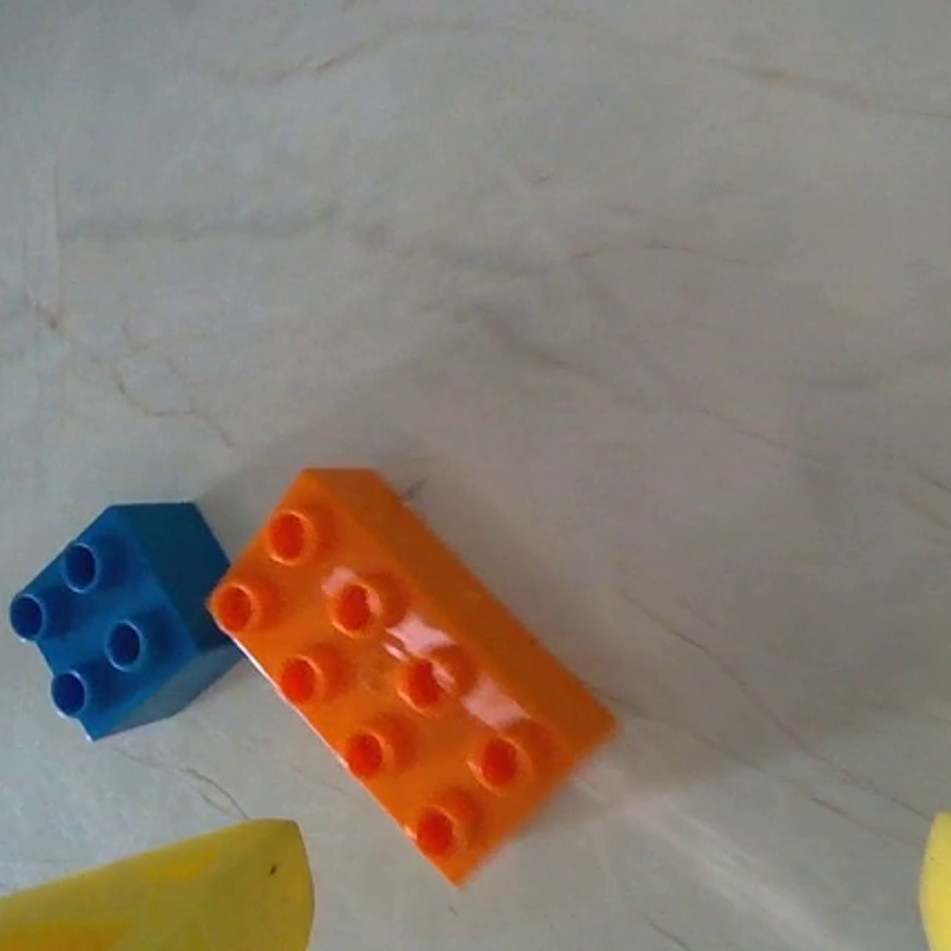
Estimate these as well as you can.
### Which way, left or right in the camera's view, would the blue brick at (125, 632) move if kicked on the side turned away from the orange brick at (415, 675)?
right

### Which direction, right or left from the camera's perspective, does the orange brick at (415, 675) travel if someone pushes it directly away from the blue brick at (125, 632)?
right

